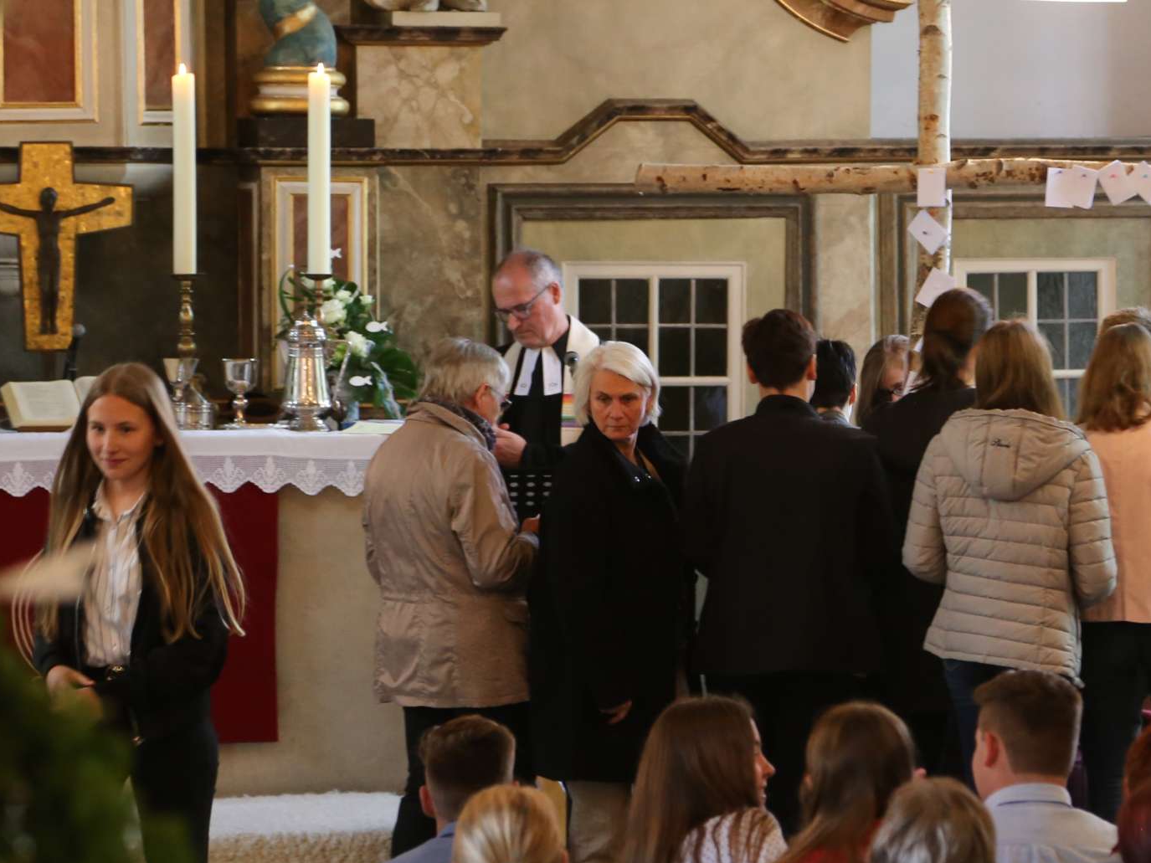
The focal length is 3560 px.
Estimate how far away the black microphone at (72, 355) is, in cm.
1684.4
